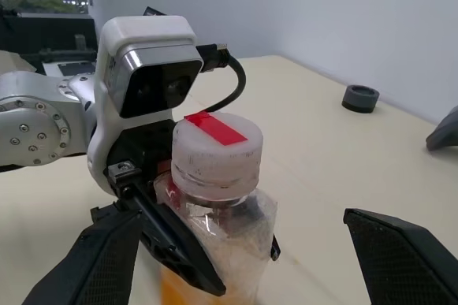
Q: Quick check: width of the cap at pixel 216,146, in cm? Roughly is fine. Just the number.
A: 4
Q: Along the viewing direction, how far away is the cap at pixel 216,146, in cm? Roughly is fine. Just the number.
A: 13
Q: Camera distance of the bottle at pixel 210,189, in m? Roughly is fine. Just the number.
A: 0.14
